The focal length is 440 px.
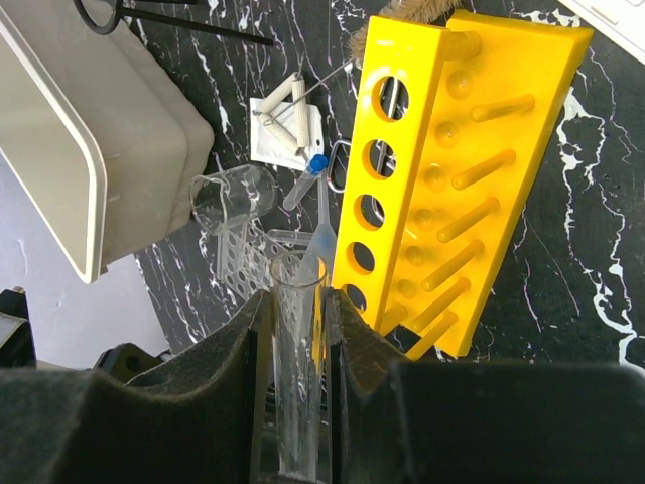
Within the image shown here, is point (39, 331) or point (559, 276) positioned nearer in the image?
point (559, 276)

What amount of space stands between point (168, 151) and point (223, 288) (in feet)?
0.717

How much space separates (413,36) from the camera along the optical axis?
0.195 metres

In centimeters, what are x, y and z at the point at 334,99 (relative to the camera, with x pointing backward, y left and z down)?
(-35.2, -0.9, -11.5)

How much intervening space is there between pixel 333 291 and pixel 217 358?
0.058 metres

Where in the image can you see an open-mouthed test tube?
(298, 333)

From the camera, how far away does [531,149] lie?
0.251 metres

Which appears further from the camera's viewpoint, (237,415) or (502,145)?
(502,145)

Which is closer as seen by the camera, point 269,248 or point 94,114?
point 94,114

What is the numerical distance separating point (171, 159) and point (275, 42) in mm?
155

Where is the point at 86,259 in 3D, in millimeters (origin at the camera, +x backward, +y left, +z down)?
(-497, 271, 20)

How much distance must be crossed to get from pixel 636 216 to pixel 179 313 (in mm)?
636

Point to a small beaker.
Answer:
(231,197)

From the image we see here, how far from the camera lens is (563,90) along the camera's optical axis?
237mm

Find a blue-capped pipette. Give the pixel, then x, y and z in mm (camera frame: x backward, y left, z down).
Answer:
(308,176), at (-381, 12, -56)

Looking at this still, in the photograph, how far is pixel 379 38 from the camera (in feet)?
0.676

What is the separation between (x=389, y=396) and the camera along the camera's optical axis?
0.108ft

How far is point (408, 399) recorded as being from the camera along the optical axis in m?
0.032

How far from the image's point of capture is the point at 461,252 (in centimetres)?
28.1

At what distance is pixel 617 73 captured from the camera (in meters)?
0.224
